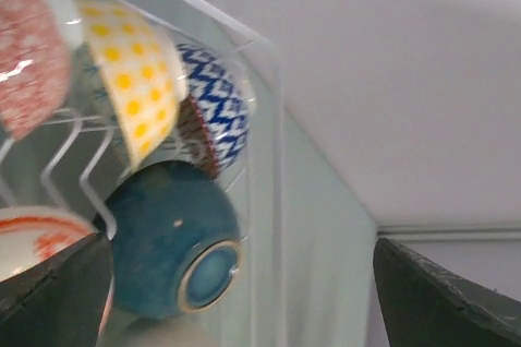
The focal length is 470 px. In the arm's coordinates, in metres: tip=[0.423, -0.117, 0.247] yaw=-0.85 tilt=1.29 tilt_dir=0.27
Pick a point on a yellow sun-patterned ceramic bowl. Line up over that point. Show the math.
Yellow sun-patterned ceramic bowl: pixel (126, 45)
Where the gripper would land: (12, 258)
Offset right in the picture ≈ 0.049 m
Offset up in the picture ≈ 0.124 m
Picture right, in the arm's axes = (cos(yaw), sin(yaw)) = (cos(-0.85), sin(-0.85)) = (0.660, -0.751)
Picture up, in the arm's axes = (-sin(yaw), cos(yaw)) = (0.751, 0.660)
Move = offset right × picture right + offset up × picture up = 0.049 × (0.660, -0.751) + 0.124 × (0.751, 0.660) = (0.125, 0.045) m
Goal = tip + move = (0.423, -0.117) + (0.125, 0.045) = (0.548, -0.072) m
Distance to move = √(0.125² + 0.045²) = 0.133 m
Lined up already (within 0.02 m)? 0.133 ≥ 0.02, so no
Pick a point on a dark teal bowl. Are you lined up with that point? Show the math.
Dark teal bowl: pixel (178, 232)
Where the gripper would land: (12, 258)
Offset right in the picture ≈ 0.107 m
Offset up in the picture ≈ 0.018 m
Picture right, in the arm's axes = (cos(yaw), sin(yaw)) = (cos(-0.85), sin(-0.85)) = (0.660, -0.751)
Picture up, in the arm's axes = (-sin(yaw), cos(yaw)) = (0.751, 0.660)
Move = offset right × picture right + offset up × picture up = 0.107 × (0.660, -0.751) + 0.018 × (0.751, 0.660) = (0.084, -0.068) m
Goal = tip + move = (0.423, -0.117) + (0.084, -0.068) = (0.507, -0.185) m
Distance to move = √(0.084² + (-0.068)²) = 0.108 m
Lined up (within 0.02 m)? 0.108 ≥ 0.02, so no
